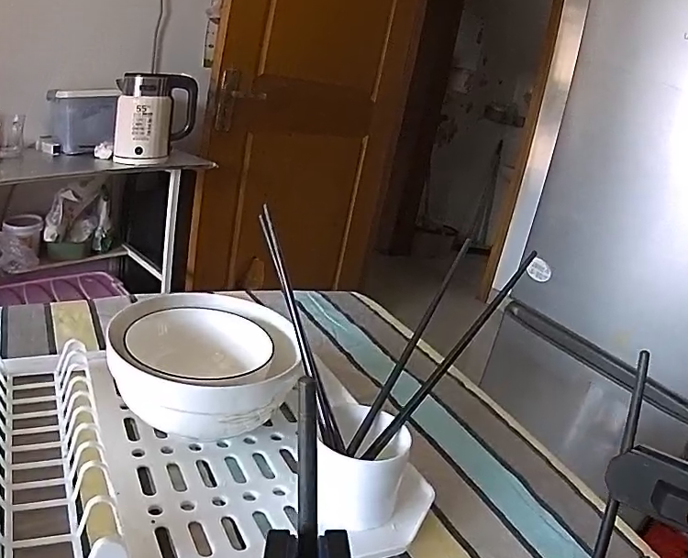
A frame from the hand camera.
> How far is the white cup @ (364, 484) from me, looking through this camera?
That's 1.1 feet.
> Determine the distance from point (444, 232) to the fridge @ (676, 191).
9.7 feet or so.
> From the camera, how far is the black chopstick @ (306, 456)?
Somewhere near 0.5 feet.
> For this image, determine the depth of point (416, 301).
Its depth is about 9.6 feet.
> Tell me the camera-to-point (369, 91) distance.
The camera is 6.3 feet from point (369, 91).
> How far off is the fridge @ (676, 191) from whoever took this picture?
Around 2.9 feet.
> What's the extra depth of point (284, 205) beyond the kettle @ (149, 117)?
by 1.7 feet
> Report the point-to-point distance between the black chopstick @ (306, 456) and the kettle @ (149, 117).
approx 4.4 feet
